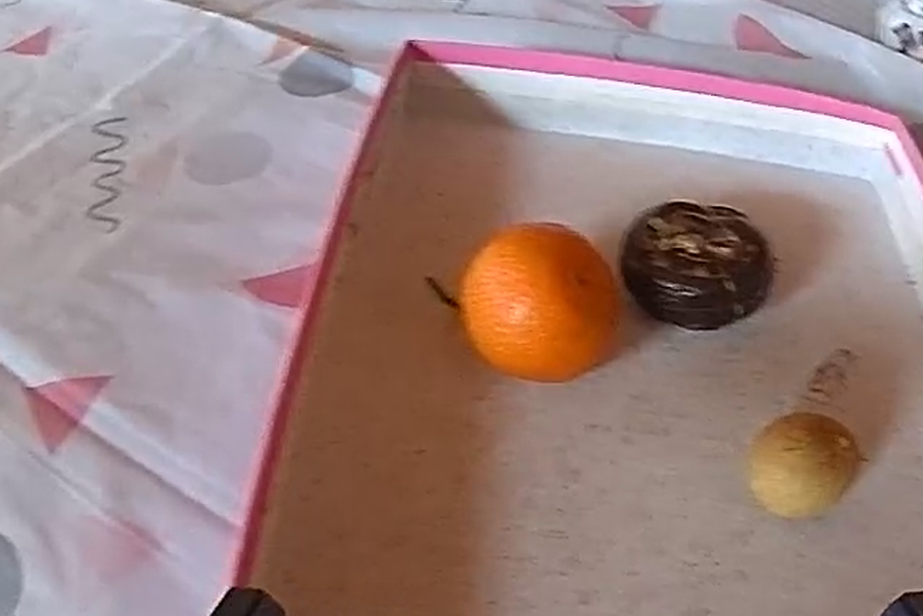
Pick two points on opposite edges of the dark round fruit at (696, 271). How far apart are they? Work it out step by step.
True size ≈ 3.8 cm
Opposite edges: (696, 202), (696, 331)
Size in pixels = 331 - 202 = 129 px
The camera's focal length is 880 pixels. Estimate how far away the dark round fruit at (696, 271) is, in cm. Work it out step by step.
Depth = focal length · true size / size in pixels = 880 · 3.8 / 129 = 25.9 cm
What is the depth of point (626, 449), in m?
0.221
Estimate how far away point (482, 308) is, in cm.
21.0
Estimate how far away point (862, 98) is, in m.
0.364
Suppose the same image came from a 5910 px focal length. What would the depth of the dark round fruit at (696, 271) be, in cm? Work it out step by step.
Depth = focal length · true size / size in pixels = 5910 · 3.8 / 129 = 174.1 cm
